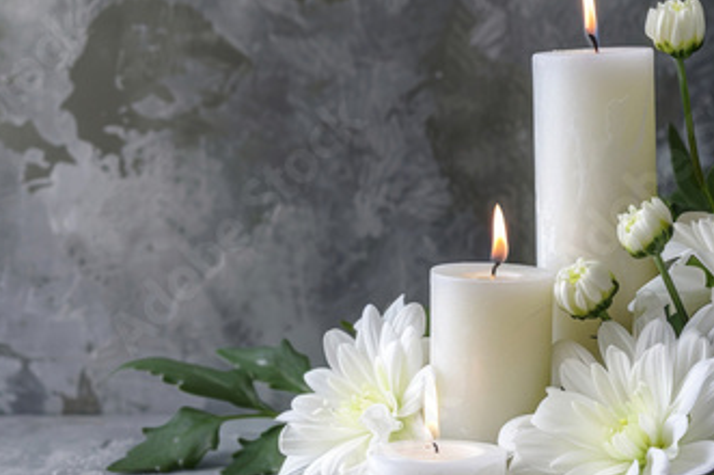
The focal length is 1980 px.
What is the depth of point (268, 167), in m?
1.309
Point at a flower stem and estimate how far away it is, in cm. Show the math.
Location: (691, 132)
Opposite edges: (676, 59), (710, 210)
Apparent span = sqrt((710 - 676)^2 + (210 - 59)^2) = 155 px
Real span: about 8.3 cm
Distance = focal length * real span / apparent span = 1980 * 8.3 / 155 = 106.0 cm
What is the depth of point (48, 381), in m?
1.342
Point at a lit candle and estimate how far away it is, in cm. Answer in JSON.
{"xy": [594, 160], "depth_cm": 104.5}
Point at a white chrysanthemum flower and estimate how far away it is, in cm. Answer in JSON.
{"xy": [635, 437], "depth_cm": 98.3}
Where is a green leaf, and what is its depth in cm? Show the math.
Location: (203, 381)
Opposite edges: (126, 363), (270, 411)
Apparent span = sqrt((270 - 126)^2 + (411 - 363)^2) = 152 px
Real span: about 9.1 cm
Distance = focal length * real span / apparent span = 1980 * 9.1 / 152 = 118.5 cm
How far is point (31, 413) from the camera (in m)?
1.345
